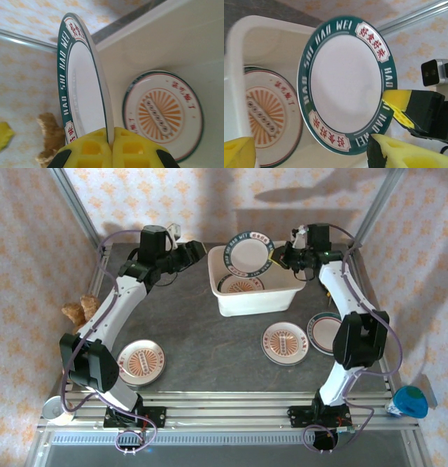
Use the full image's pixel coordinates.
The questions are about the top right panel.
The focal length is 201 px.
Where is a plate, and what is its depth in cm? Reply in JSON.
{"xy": [347, 83], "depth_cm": 28.2}
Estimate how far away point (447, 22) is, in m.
0.664
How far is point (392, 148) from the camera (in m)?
0.075
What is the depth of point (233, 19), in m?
0.423
